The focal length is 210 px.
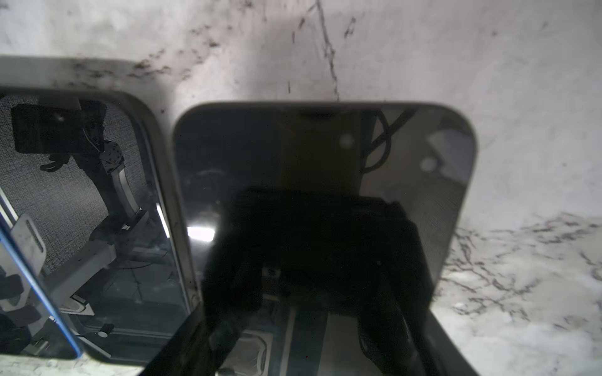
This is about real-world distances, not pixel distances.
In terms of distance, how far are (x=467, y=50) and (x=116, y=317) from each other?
0.608ft

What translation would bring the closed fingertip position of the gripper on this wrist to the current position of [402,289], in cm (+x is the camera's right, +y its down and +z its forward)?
(3.5, -1.9, -2.9)

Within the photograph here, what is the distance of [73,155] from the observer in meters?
0.076

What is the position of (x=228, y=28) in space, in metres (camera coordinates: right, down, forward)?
(-0.020, -0.044, 0.065)

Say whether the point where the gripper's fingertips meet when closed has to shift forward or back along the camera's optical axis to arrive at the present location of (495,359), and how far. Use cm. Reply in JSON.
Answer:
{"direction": "forward", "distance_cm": 3.0}

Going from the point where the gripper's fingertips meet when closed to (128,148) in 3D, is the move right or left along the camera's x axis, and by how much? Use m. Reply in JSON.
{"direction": "left", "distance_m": 0.056}

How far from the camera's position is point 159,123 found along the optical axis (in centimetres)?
7.7

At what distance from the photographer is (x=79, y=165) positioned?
7.7cm

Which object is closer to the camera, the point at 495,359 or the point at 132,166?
the point at 132,166

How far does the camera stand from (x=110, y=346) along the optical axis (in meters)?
0.121

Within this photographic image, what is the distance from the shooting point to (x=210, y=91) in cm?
7.2

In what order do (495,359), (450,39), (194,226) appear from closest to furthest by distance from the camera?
(450,39)
(194,226)
(495,359)

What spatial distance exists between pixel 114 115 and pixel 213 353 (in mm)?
85

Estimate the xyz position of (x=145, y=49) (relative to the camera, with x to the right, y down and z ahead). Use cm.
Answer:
(-4.7, -4.0, 6.8)

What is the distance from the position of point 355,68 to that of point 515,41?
0.048 m

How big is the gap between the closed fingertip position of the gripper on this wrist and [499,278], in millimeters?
100

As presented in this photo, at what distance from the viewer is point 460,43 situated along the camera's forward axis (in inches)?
2.53

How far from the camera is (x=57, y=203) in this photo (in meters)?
0.084

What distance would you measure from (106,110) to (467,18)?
0.114 meters

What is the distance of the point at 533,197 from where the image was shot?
0.273 ft

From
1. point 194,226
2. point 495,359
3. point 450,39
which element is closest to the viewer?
point 450,39

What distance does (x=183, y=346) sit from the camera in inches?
2.61

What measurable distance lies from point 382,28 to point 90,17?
0.295 feet

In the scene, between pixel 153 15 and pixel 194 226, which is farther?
pixel 194 226

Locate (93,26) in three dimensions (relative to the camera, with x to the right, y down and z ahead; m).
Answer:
(-0.062, -0.045, 0.066)

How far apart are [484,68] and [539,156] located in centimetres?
4.0
